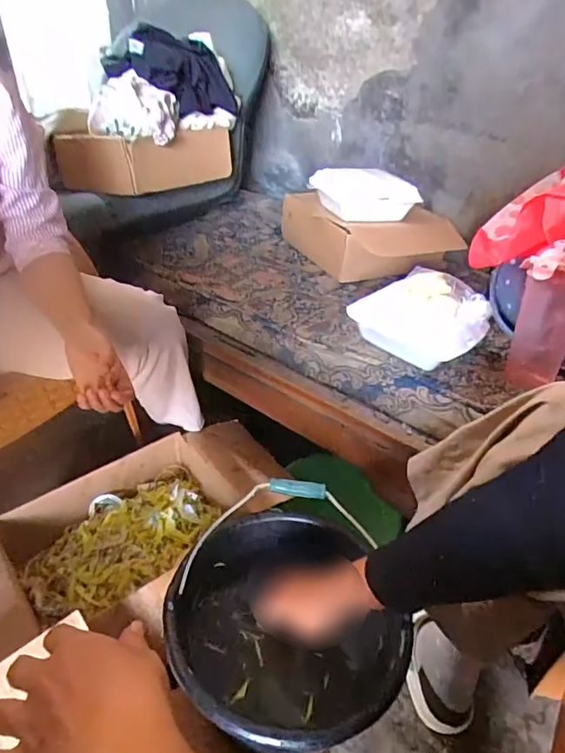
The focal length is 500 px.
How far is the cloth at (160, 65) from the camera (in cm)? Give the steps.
Edges: (126, 43), (238, 106)
True span ~ 24.1 cm
Span in pixels = sqrt((238 - 126)**2 + (106 - 43)**2) = 129 px
Depth = focal length * true span / span in pixels = 500 * 24.1 / 129 = 93.4 cm
